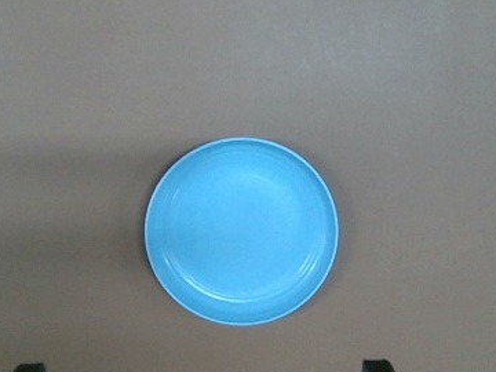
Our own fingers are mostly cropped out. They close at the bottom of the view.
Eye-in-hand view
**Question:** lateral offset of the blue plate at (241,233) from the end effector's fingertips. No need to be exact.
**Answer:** 15 millimeters to the right

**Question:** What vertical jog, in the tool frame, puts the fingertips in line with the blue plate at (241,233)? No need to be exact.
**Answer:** 49 millimeters down

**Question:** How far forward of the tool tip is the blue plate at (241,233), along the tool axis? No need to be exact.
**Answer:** 396 millimeters

